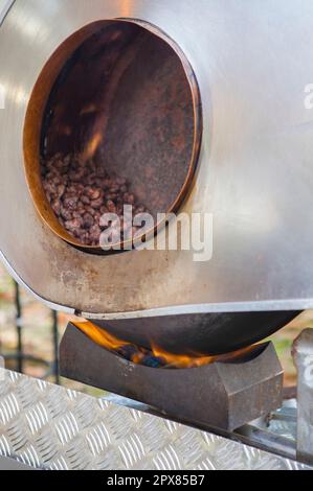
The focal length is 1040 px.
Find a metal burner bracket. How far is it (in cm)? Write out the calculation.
Pixel: (181, 387)
Edges: (62, 364), (282, 399)
Size in pixels = sqrt((282 - 62)**2 + (399 - 364)**2) = 223 px
True size ~ 31.0 cm
Depth = focal length * true size / size in pixels = 1040 * 31.0 / 223 = 144.6 cm
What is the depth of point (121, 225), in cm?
151.0
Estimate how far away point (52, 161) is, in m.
1.498
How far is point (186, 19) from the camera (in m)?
1.274
